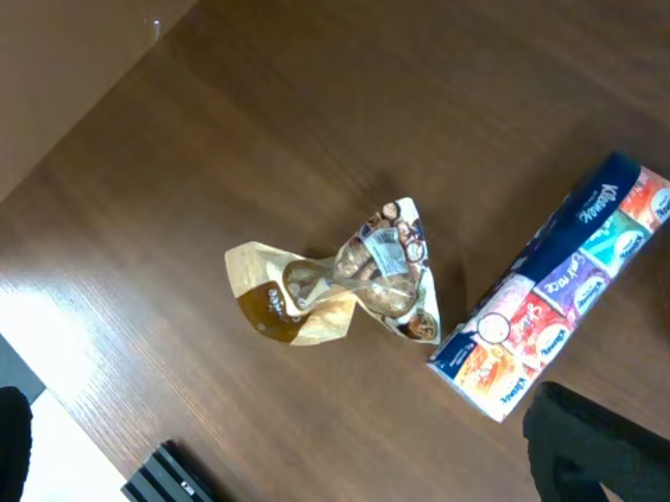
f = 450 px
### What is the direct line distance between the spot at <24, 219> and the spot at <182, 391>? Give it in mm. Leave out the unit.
290

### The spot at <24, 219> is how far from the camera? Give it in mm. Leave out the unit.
520

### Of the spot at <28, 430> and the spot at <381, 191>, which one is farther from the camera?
spot at <381, 191>

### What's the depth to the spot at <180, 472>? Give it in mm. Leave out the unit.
436

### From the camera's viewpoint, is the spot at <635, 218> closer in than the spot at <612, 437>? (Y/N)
N

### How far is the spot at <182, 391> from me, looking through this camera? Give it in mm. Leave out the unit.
469

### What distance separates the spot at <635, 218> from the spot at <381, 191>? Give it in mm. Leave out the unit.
234

